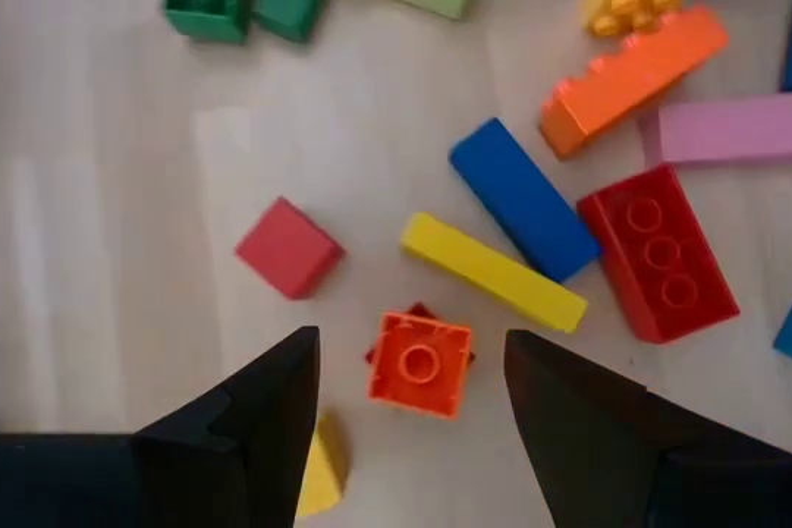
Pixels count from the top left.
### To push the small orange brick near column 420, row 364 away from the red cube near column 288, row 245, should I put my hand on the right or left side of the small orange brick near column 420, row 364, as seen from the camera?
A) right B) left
B

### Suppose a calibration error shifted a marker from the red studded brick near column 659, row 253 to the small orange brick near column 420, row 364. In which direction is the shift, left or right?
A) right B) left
B

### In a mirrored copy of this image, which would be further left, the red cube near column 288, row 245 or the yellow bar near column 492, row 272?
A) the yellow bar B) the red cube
A

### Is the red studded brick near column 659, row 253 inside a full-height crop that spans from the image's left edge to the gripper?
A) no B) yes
A

